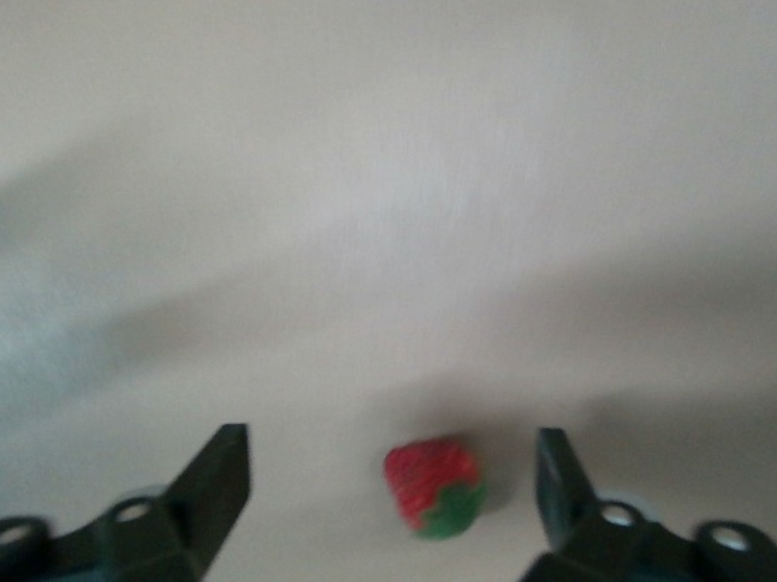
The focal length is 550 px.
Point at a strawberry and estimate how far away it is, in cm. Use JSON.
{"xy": [433, 475], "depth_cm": 19.6}
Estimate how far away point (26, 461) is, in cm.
26.9
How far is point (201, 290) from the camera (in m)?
0.24
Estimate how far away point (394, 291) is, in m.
0.22
